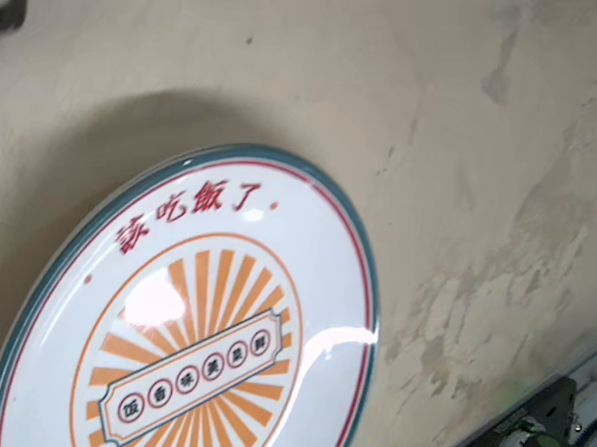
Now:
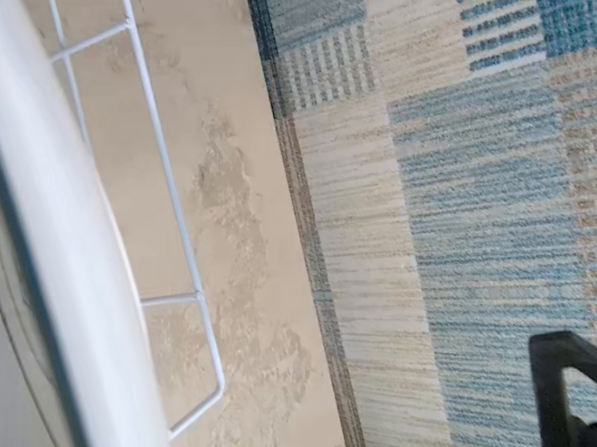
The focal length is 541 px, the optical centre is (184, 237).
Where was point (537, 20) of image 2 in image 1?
out of view
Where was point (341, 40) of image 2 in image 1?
out of view
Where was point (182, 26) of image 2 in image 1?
out of view
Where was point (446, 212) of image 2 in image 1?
out of view
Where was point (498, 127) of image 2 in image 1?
out of view
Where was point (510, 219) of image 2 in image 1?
out of view
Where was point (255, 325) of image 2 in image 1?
out of view
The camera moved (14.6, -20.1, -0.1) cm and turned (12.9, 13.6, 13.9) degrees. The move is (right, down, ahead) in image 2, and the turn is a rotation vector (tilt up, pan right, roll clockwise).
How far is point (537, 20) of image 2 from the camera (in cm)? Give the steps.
In image 1: out of view, so can't triangulate
Estimated depth ≈ 46.4 cm
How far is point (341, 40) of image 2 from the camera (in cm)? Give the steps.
In image 1: out of view, so can't triangulate
Estimated depth ≈ 57.9 cm
